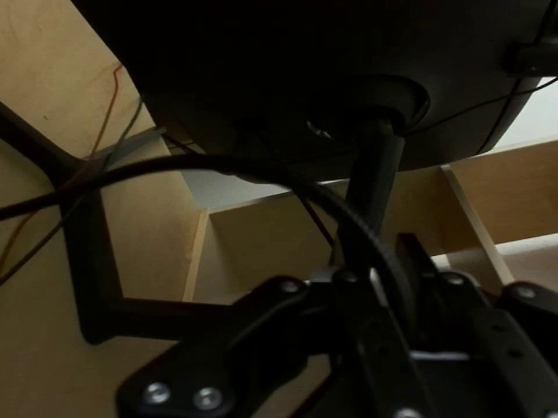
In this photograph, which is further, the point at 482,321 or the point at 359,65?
the point at 359,65

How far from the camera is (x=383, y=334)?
92 millimetres

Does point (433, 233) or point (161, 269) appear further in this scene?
point (433, 233)

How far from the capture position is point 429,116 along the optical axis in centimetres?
50.1

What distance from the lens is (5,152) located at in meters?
0.418

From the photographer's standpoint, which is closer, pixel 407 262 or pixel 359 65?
pixel 407 262

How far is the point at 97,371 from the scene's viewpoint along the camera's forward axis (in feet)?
1.583

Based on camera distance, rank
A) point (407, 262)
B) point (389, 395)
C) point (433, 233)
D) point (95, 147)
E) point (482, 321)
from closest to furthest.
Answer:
point (389, 395)
point (482, 321)
point (407, 262)
point (95, 147)
point (433, 233)

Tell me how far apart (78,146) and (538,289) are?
53.5cm

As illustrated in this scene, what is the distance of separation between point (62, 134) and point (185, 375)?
0.497 meters

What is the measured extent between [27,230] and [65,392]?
0.162 metres

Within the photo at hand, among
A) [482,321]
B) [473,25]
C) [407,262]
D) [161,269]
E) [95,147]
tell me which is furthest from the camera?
[161,269]

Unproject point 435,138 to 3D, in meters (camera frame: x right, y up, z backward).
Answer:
(0.222, 0.100, -0.593)

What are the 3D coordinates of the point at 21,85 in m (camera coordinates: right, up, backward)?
(-0.265, 0.129, -0.462)

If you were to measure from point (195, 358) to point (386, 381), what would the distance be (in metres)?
0.040

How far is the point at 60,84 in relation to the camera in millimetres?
527

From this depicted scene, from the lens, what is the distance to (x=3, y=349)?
375 mm

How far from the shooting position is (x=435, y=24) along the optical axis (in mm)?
356

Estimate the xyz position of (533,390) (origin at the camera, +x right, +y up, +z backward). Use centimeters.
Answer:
(4.5, -3.2, -7.2)

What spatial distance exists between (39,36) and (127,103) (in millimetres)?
173

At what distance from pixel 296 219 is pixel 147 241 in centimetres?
33.7

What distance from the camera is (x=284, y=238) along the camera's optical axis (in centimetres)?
93.1

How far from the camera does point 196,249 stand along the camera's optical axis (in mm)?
835
